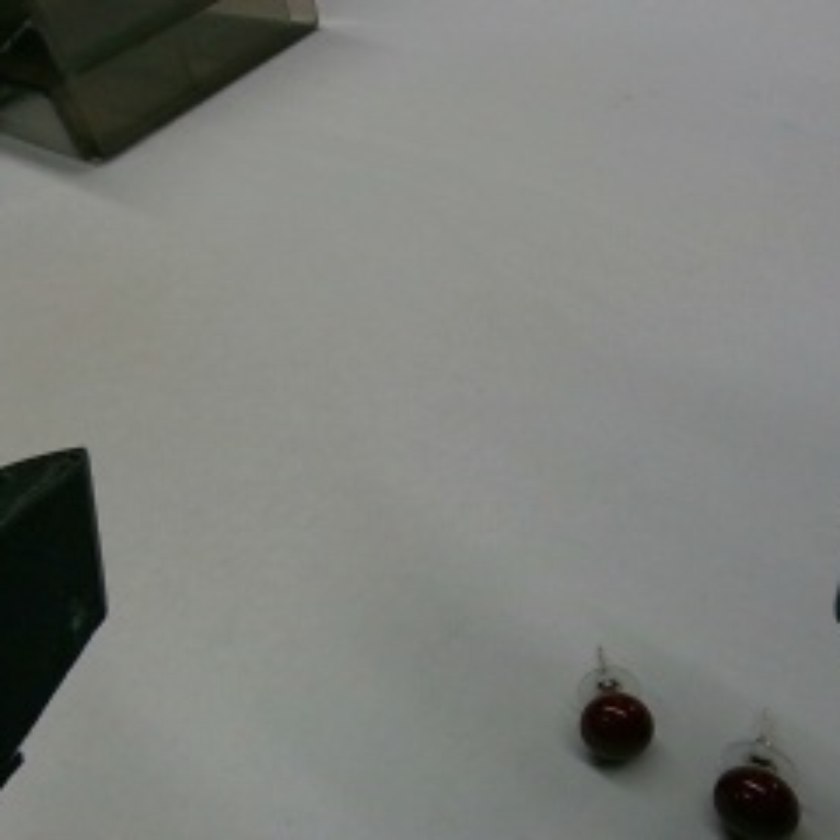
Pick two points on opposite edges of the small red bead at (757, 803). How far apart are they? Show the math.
Actual size ≈ 1.1 cm
Edge pixels: (715, 803), (796, 803)
Apparent size = 796 − 715 = 81 px
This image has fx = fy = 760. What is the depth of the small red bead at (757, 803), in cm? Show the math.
Depth = focal length × actual size ÷ apparent size = 760 × 1.1 ÷ 81 = 10.3 cm
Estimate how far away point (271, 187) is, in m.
0.279
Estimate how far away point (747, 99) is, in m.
0.253
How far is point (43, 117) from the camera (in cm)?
32.5
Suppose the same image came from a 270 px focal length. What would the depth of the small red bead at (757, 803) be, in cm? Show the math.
Depth = focal length × actual size ÷ apparent size = 270 × 1.1 ÷ 81 = 3.7 cm
